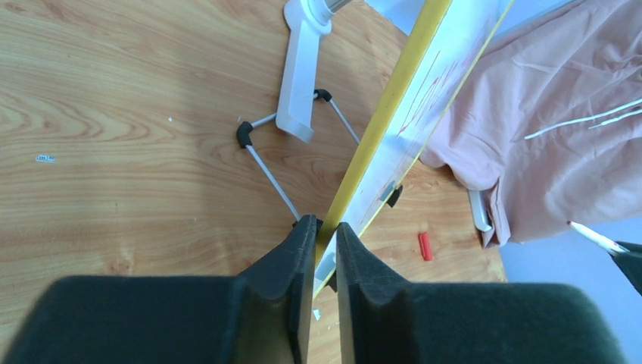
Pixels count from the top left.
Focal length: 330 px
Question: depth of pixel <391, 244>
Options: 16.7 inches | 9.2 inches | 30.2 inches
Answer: 16.7 inches

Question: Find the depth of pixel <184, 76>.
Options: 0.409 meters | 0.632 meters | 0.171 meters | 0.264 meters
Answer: 0.264 meters

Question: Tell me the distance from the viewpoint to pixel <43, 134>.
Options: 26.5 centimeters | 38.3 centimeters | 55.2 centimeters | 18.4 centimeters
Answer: 18.4 centimeters

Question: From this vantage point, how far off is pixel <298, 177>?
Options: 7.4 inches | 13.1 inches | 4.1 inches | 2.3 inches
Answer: 13.1 inches

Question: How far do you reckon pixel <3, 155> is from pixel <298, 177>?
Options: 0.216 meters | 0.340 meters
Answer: 0.216 meters

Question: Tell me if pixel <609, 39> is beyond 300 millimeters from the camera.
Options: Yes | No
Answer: Yes

